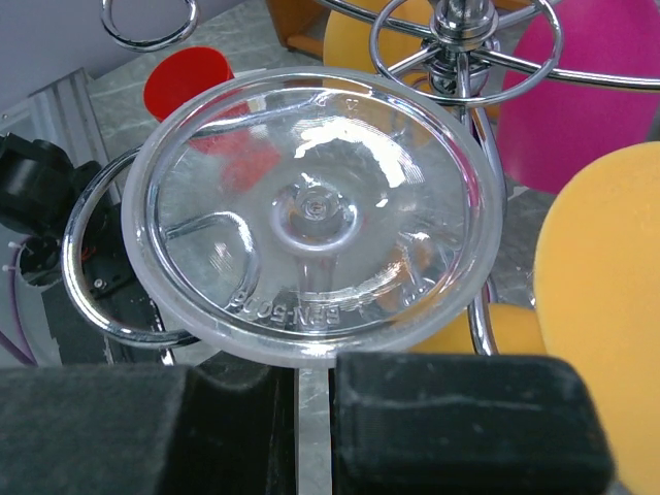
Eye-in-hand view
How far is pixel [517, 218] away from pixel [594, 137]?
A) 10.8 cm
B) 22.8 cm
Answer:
B) 22.8 cm
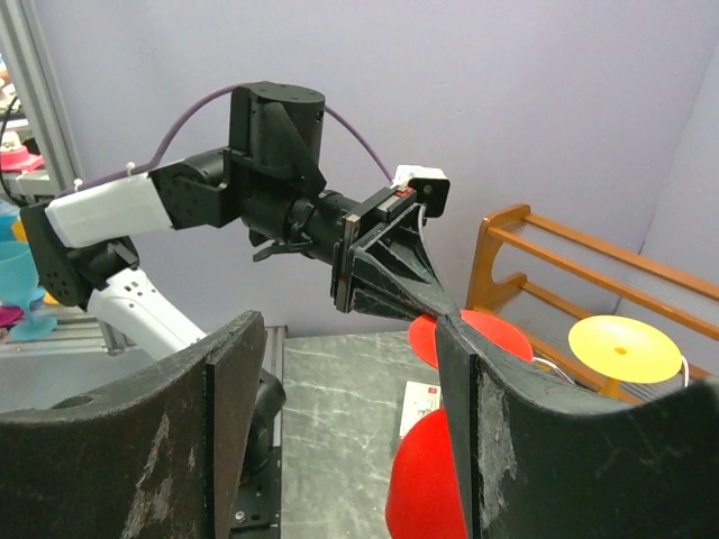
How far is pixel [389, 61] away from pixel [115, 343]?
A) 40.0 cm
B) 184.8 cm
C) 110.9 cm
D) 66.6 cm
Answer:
D) 66.6 cm
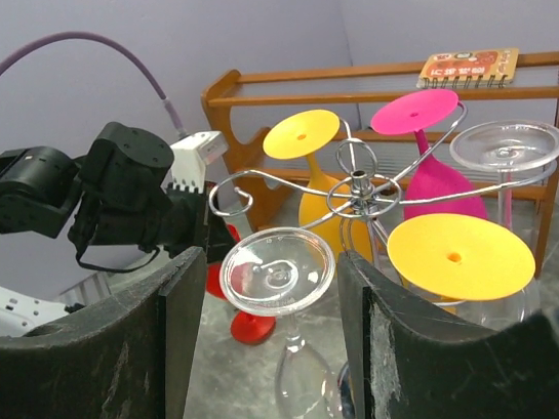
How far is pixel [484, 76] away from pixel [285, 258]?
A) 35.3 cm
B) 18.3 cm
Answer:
A) 35.3 cm
